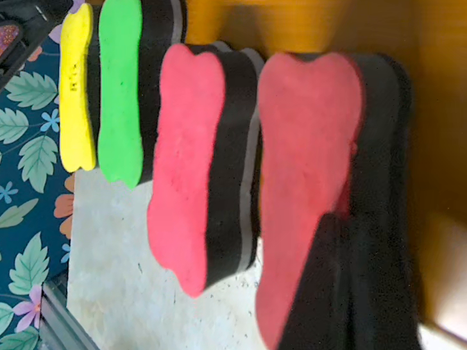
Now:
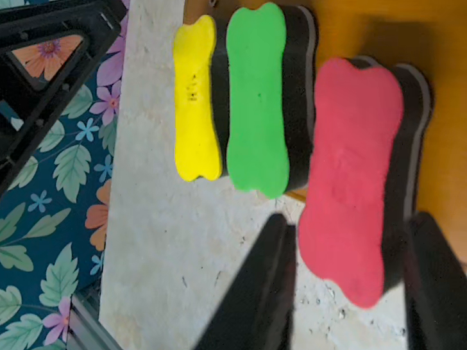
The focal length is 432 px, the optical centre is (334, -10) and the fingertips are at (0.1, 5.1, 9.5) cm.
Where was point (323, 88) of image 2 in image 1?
[166, 75]
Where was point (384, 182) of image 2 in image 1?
[209, 170]
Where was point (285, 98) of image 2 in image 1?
[141, 86]
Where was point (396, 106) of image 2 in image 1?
[220, 92]
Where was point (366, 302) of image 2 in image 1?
[194, 292]
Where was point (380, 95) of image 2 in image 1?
[208, 80]
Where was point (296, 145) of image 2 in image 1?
[152, 134]
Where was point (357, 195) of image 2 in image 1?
[189, 184]
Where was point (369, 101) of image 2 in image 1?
[200, 87]
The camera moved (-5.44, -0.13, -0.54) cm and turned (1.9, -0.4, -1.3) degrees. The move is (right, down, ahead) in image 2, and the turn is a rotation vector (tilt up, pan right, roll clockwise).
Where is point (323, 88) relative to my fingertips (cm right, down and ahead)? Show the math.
Match in image 1: (166, 75)
Lens distortion: small
Without the rotation = (166, 75) rotated by (-1.9, 0.4, 1.3) degrees = (166, 86)
Disparity in x = 166 - 323 = -157 px
Pixels from centre = 166 - 334 = -168 px
Depth = (focal length × move right - pixels from centre × move ahead) / disparity = (432 × (-5.44) - (-168) × (-0.54)) / (-157) = (-2350.08 - 90.72) / (-157) = -2440.8 / (-157) = 15.5 cm
Right of the camera ≈ -0.4 cm
Down from the camera ≈ 3.3 cm
Offset = (right, down, depth) - fingertips = (-0.4, 3.3, 15.5) - (0.1, 5.1, 9.5) = (-0.5, -1.8, 6.0) cm
Would closing now pinch that exact spot? no
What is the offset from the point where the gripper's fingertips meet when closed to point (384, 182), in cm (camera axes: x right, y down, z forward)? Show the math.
Match in image 1: (209, 170)
Lens distortion: small
Without the rotation = (209, 170) rotated by (-1.9, 0.4, 1.3) degrees = (206, 184)
Disparity in x = 206 - 384 = -178 px
Pixels from centre = 206 - 334 = -128 px
Depth = (focal length × move right - pixels from centre × move ahead) / disparity = (432 × (-5.44) - (-128) × (-0.54)) / (-178) = (-2350.08 - 69.12) / (-178) = -2419.2 / (-178) = 13.6 cm
Right of the camera ≈ 1.6 cm
Down from the camera ≈ 5.7 cm
Offset = (right, down, depth) - fingertips = (1.6, 5.7, 13.6) - (0.1, 5.1, 9.5) = (1.5, 0.6, 4.1) cm
Would closing now pinch that exact spot? no
